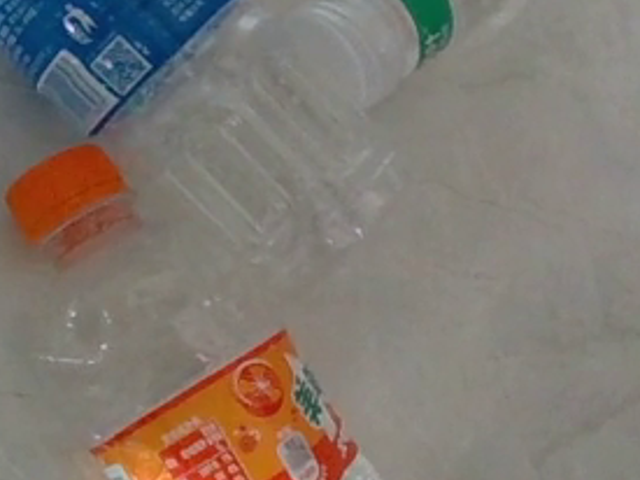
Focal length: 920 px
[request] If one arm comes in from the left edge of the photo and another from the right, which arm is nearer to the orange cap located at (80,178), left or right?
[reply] Left.
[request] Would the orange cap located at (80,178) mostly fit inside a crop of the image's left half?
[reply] Yes.
